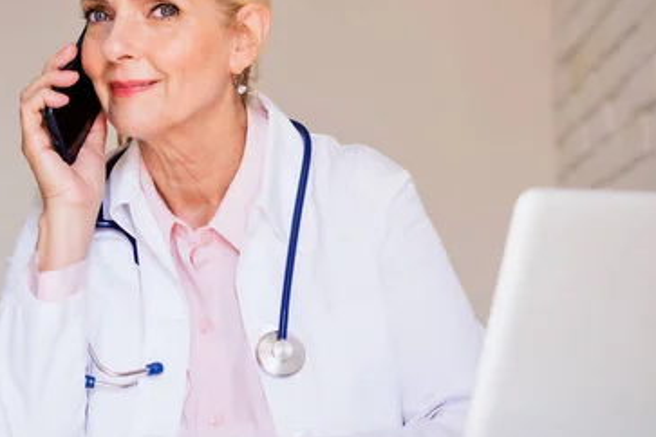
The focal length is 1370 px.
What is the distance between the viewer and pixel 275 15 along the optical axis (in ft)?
11.0

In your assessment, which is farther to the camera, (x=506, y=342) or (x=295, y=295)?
(x=295, y=295)

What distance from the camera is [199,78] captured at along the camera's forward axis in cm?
190

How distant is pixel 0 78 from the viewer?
10.9ft

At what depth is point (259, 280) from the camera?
179 centimetres

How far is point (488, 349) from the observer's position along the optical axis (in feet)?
2.68

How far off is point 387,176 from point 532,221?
1.10 metres

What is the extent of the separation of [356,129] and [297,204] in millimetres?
1524

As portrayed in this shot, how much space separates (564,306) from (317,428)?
0.95 m

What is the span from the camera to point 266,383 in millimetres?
1723

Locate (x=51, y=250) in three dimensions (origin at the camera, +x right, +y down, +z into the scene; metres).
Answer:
(-0.34, 0.04, 1.68)

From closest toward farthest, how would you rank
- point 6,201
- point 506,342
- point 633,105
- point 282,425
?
point 506,342
point 282,425
point 633,105
point 6,201

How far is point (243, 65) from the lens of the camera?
2.01 meters

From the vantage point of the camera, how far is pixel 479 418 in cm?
82

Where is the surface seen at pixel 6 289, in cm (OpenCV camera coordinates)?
(-41, 9, 174)

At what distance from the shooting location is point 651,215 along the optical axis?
835 mm

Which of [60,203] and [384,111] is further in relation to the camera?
[384,111]

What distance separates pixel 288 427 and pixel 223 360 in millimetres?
159

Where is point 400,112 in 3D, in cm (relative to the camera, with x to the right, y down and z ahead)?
(18, -26, 334)

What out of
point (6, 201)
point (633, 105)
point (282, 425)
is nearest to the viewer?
point (282, 425)

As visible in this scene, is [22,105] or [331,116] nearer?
[22,105]

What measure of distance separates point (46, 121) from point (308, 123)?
1550mm

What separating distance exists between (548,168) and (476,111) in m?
0.22
